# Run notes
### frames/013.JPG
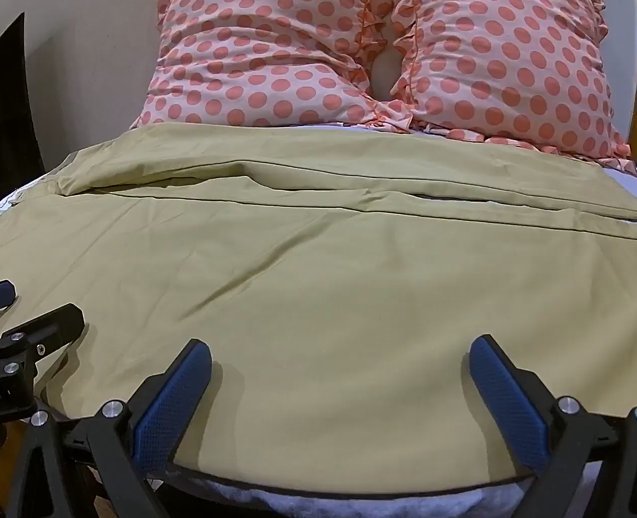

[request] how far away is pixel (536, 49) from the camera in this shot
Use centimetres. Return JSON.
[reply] {"value_cm": 28.6}
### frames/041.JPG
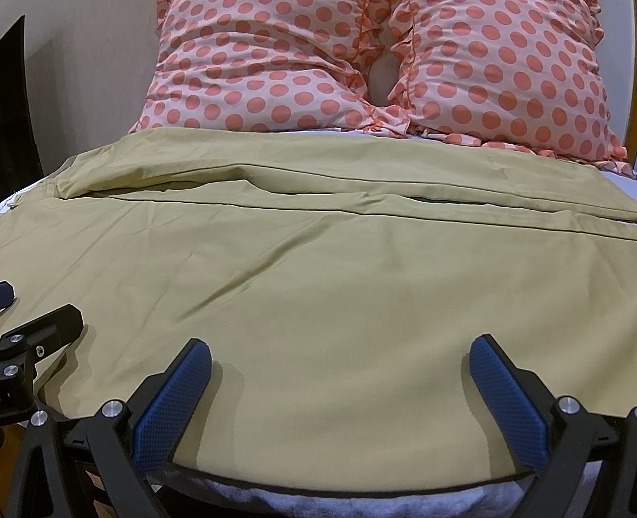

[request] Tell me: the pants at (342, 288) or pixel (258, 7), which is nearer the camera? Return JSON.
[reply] {"value": "pants at (342, 288)"}
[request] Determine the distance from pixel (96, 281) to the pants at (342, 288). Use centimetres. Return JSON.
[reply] {"value_cm": 15.1}
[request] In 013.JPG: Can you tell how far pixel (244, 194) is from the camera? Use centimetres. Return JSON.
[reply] {"value_cm": 23.2}
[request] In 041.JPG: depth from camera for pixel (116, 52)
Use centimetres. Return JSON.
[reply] {"value_cm": 54.6}
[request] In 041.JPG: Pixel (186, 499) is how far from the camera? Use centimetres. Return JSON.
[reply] {"value_cm": 7.9}
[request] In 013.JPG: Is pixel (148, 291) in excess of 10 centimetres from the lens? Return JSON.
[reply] {"value": true}
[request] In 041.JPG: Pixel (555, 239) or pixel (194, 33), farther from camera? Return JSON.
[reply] {"value": "pixel (194, 33)"}
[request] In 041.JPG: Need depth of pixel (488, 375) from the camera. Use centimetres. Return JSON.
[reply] {"value_cm": 8.7}
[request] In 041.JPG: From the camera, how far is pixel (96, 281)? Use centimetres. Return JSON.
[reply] {"value_cm": 15.9}
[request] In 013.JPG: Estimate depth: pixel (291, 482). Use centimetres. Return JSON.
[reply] {"value_cm": 7.6}
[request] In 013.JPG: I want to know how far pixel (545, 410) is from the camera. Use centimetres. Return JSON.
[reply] {"value_cm": 5.7}
